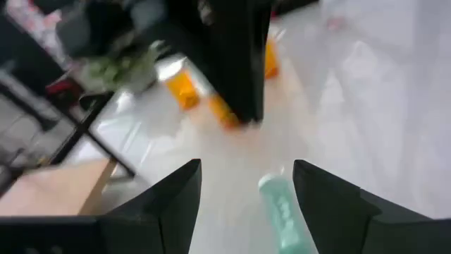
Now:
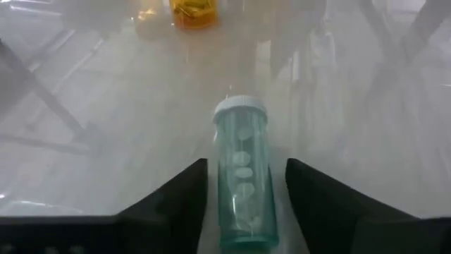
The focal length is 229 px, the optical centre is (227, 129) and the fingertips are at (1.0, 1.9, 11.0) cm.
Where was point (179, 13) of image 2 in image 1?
[223, 121]
